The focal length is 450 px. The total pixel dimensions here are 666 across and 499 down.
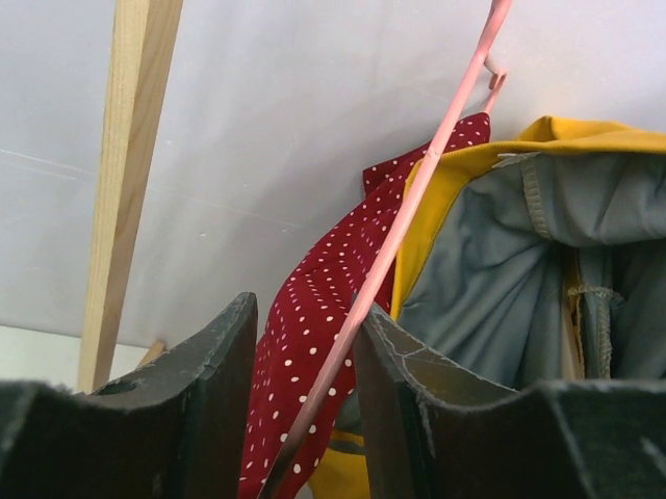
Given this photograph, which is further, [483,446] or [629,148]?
[629,148]

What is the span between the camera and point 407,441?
0.067m

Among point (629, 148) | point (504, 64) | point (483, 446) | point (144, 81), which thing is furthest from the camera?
point (504, 64)

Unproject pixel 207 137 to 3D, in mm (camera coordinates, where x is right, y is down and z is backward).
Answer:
(-96, -86, -339)

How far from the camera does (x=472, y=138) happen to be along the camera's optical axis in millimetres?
296

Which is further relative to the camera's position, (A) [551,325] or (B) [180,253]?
(B) [180,253]

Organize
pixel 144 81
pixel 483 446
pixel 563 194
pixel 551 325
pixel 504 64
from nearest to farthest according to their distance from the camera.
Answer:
1. pixel 483 446
2. pixel 144 81
3. pixel 563 194
4. pixel 551 325
5. pixel 504 64

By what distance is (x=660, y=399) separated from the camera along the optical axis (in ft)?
0.115

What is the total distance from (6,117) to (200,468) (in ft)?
1.151

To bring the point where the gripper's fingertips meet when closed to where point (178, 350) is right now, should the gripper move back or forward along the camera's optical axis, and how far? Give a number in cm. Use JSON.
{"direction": "back", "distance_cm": 5.5}

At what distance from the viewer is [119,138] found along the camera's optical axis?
0.174 metres

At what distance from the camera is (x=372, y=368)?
0.101 meters

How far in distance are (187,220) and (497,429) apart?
38.2 centimetres

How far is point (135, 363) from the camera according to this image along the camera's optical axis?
501 millimetres

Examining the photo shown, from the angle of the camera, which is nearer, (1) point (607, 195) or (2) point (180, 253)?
(1) point (607, 195)

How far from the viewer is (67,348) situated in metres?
0.481

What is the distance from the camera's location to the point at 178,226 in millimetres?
398

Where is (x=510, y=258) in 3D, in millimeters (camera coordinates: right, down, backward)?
(94, 5, -245)

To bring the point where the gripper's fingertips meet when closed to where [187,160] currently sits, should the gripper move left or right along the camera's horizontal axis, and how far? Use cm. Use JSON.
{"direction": "left", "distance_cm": 10.6}

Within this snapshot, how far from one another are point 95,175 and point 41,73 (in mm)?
85

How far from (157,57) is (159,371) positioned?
0.416 ft

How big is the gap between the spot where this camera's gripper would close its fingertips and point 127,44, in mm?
106

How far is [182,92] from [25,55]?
0.335ft

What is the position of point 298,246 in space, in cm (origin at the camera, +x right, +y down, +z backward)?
(-3.4, -0.2, -42.8)

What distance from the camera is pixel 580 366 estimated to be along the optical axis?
0.231 meters

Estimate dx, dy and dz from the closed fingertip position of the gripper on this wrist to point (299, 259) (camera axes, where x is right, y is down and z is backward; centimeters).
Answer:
(-2.4, -0.8, -29.0)

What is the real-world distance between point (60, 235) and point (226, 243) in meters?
0.149
